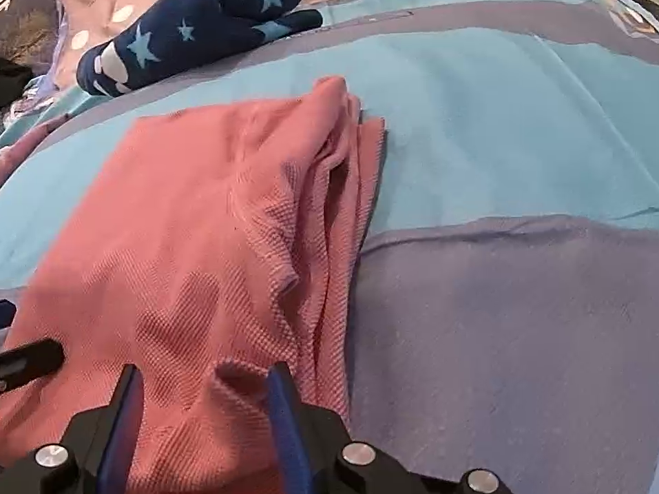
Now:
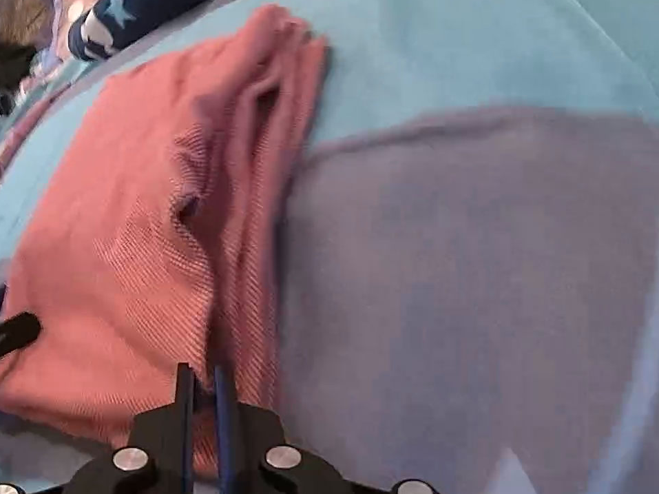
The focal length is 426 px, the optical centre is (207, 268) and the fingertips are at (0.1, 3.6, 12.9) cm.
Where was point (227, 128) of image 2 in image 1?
[304, 200]
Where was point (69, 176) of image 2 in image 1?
[102, 214]
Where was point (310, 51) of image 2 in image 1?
[368, 130]
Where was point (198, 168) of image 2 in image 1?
[290, 245]
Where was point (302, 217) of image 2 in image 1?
[374, 303]
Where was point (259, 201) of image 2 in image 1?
[338, 280]
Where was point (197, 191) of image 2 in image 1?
[293, 271]
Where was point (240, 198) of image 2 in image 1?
[321, 274]
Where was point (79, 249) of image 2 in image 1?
[119, 297]
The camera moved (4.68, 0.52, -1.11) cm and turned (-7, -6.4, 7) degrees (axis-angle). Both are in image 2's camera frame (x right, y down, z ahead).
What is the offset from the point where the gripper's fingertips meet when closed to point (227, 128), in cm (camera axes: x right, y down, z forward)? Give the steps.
In image 1: (304, 200)
Lens distortion: small
With the camera's turn undone = (304, 200) rotated by (7, 6.4, -7) degrees = (346, 127)
Disparity in x = 346 - 227 = 119 px
Pixels from centre = 346 - 207 = 139 px
Depth = (focal length * move right - pixels from centre * move ahead) / disparity = (426 * 4.68 - 139 * (-1.11)) / 119 = (1993.68 - (-154.29)) / 119 = 2147.97 / 119 = 18.1 cm
Right of the camera: about 0.8 cm
Down from the camera: about -6.2 cm
From the fingertips = (right, down, depth) - fingertips = (0.8, -6.2, 18.1) - (0.1, 3.6, 12.9) = (0.7, -9.8, 5.2) cm
If I closed now, would that point be between the fingertips? no
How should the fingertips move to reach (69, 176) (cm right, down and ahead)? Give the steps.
In image 1: (102, 214)
Lens distortion: small
With the camera's turn undone = (102, 214) rotated by (7, 6.4, -7) degrees = (141, 172)
Disparity in x = 141 - 69 = 72 px
Pixels from centre = 141 - 207 = -66 px
Depth = (focal length * move right - pixels from centre * move ahead) / disparity = (426 * 4.68 - (-66) * (-1.11)) / 72 = (1993.68 - 73.26) / 72 = 1920.42 / 72 = 26.7 cm
Right of the camera: about -9.2 cm
Down from the camera: about -6.1 cm
From the fingertips = (right, down, depth) - fingertips = (-9.2, -6.1, 26.7) - (0.1, 3.6, 12.9) = (-9.3, -9.7, 13.8) cm
If I closed now, would that point be between the fingertips? no
